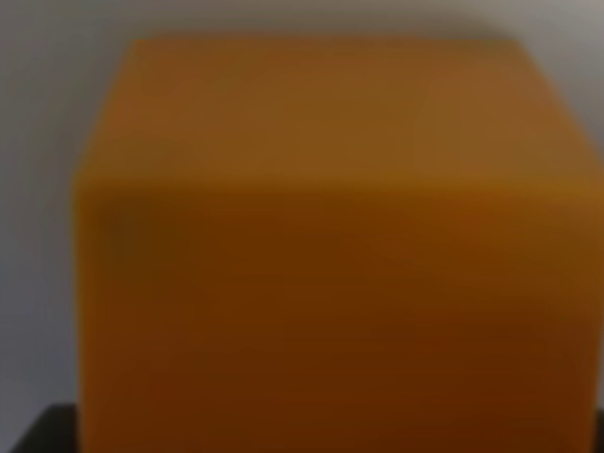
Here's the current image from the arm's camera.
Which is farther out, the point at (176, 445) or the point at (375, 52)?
the point at (375, 52)
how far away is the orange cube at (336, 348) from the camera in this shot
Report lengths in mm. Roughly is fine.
98 millimetres
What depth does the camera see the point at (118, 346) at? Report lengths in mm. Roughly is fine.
97 millimetres
